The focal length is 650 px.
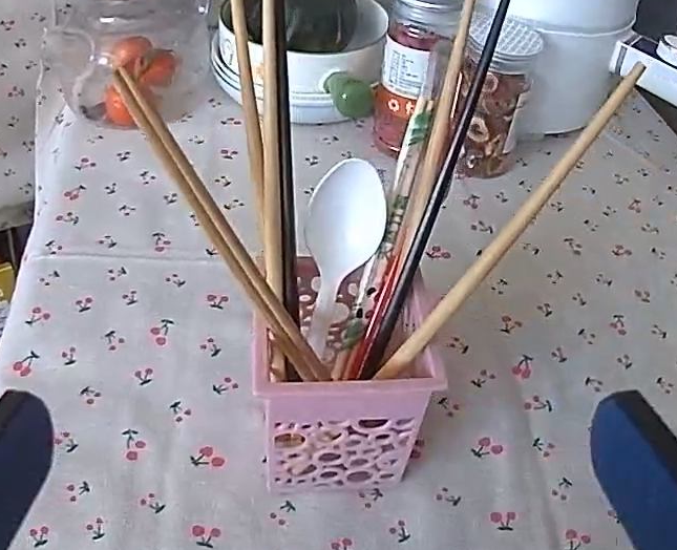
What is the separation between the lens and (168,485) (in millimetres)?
313

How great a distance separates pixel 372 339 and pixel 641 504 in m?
0.211

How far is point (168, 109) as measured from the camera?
536mm

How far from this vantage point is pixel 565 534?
1.011 feet

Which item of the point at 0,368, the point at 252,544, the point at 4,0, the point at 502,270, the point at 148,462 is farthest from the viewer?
the point at 4,0

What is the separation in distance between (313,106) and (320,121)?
0.091 feet

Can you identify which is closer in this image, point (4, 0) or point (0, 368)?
point (0, 368)

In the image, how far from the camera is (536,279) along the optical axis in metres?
0.441

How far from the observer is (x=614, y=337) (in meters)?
0.408

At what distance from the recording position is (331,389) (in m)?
0.249

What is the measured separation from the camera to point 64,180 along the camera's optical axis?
18.14 inches

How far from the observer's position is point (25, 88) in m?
0.601

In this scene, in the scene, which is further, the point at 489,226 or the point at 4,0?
the point at 4,0

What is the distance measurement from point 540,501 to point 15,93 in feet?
1.991

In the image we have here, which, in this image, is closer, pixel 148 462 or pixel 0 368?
pixel 148 462

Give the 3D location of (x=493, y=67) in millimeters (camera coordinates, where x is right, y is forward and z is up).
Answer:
(113, 440, 148)

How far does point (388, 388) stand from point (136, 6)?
0.376m

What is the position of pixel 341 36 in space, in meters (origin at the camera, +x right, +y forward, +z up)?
(0.003, 0.515, 0.199)

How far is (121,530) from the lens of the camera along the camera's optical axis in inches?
11.47

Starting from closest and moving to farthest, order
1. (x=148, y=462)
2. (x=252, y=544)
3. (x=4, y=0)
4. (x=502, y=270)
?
(x=252, y=544) → (x=148, y=462) → (x=502, y=270) → (x=4, y=0)

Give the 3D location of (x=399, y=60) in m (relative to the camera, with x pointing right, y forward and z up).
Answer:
(0.046, 0.461, 0.159)

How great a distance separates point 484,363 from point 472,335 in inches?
0.89

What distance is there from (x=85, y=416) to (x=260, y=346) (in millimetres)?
140
